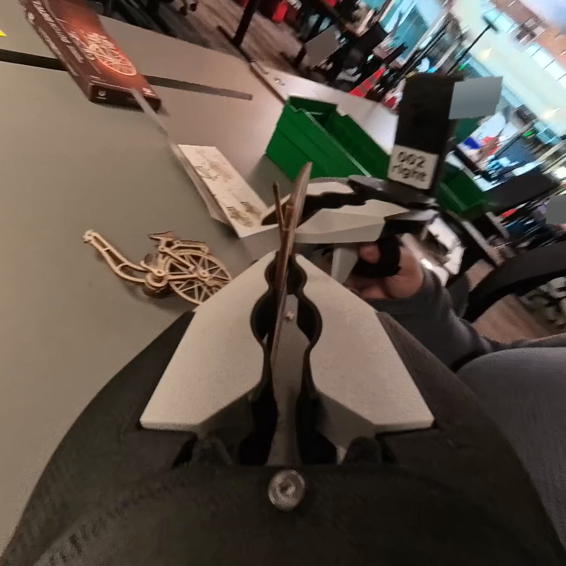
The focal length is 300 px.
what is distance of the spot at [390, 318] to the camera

9.3 cm

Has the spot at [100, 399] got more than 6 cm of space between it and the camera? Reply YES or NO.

YES

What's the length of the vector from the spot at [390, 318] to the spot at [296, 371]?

22.0 cm

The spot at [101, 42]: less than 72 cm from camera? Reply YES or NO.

YES

